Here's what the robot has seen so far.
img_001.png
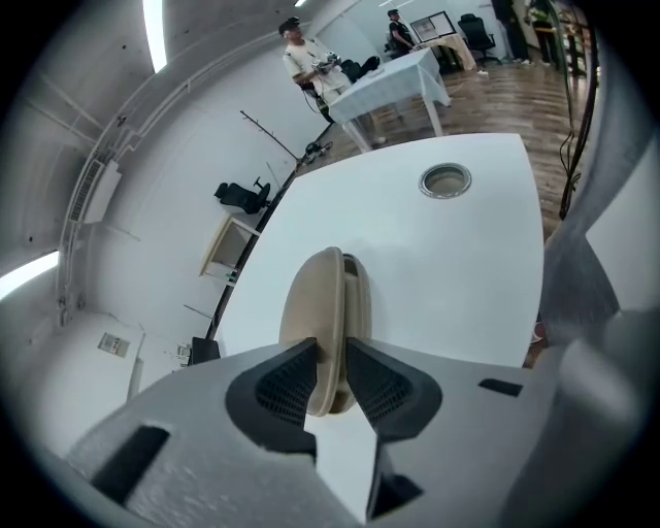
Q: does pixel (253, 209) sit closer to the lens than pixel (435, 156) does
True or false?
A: False
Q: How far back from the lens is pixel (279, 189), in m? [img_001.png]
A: 3.17 meters
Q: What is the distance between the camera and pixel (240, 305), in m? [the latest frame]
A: 0.38 meters
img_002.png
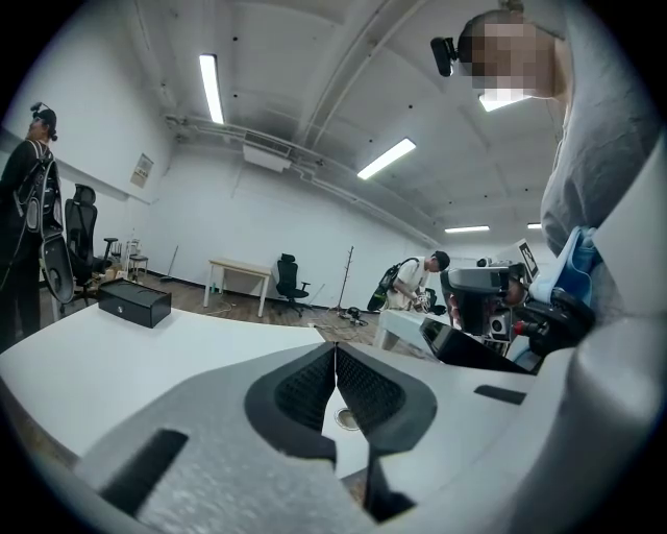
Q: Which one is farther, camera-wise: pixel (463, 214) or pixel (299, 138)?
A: Pixel (463, 214)
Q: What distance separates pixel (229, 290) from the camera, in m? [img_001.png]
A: 2.93 meters
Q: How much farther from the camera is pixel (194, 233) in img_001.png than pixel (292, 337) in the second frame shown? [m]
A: 1.76 meters
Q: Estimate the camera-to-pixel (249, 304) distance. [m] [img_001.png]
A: 0.35 meters
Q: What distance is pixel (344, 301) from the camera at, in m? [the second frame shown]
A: 4.12 meters
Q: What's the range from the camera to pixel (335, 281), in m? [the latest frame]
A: 3.98 meters
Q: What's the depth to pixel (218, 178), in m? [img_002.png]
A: 2.68 meters
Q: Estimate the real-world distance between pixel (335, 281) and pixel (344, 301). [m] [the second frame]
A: 0.64 meters
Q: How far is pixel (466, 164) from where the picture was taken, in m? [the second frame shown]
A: 2.31 meters
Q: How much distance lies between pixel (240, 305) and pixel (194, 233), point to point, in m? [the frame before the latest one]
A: 3.12 meters
